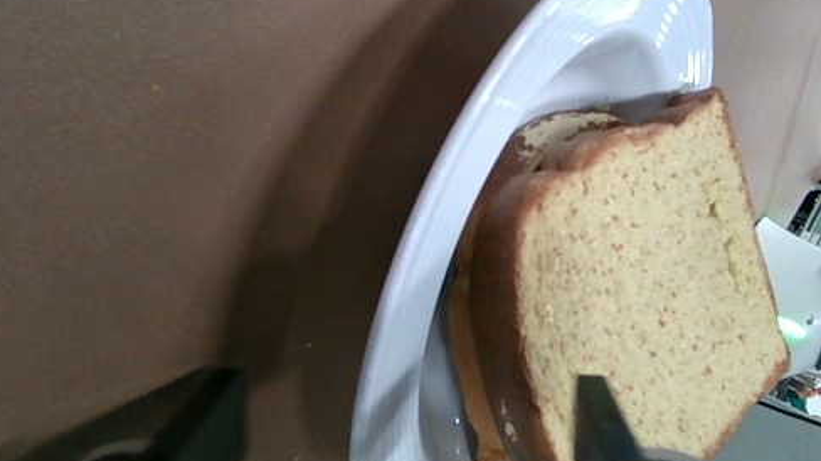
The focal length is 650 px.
Turn this picture through a half turn: is the bread at (619, 268) then on the left or right of it?
a) left
b) right
a) left
In a 1x2 grid whose cells are indexed by decreasing x, which cell contains the bread at (619, 268), column 1 or column 0?
a) column 0
b) column 1
a) column 0
